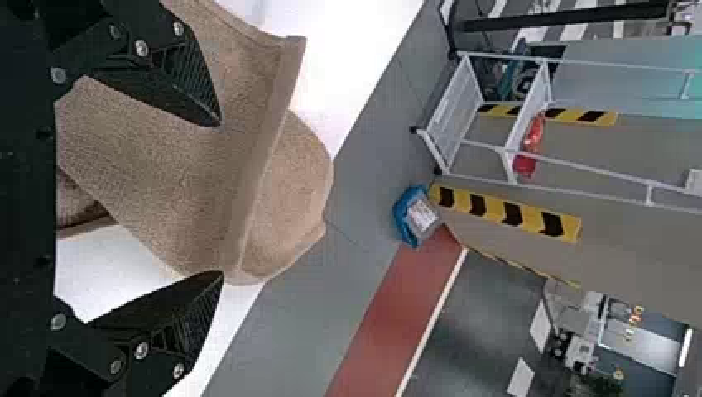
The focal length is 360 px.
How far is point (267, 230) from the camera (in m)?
0.303
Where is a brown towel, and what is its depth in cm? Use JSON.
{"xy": [216, 192], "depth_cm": 23.0}
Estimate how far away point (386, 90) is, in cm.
165.3
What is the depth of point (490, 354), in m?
4.050
